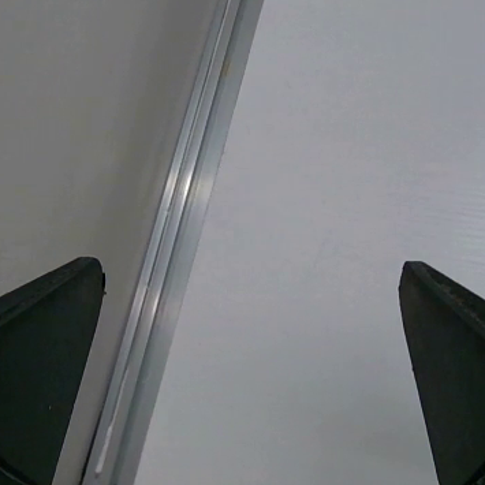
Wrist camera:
What's the distance between the gripper's fingertips and the metal rail at pixel [198, 208] in cm? Return JSON.
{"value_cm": 31.7}
